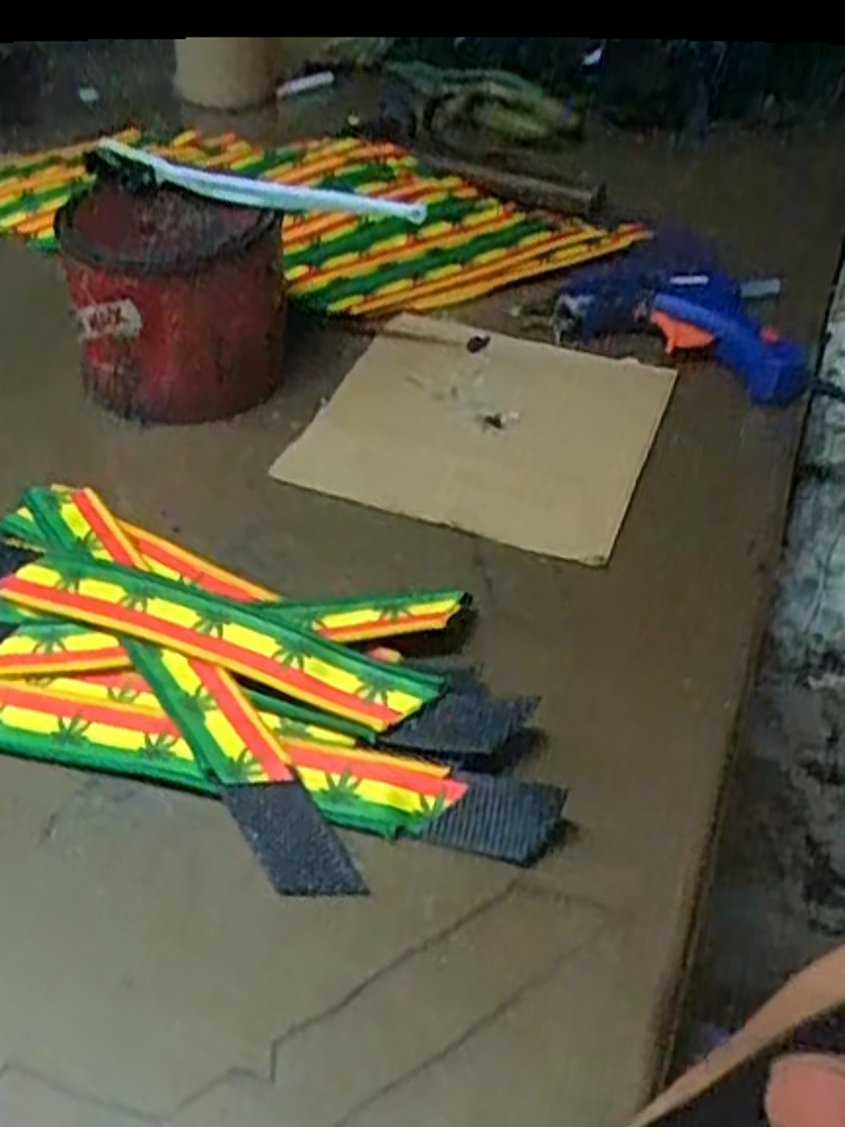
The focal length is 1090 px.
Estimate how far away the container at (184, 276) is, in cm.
52.4
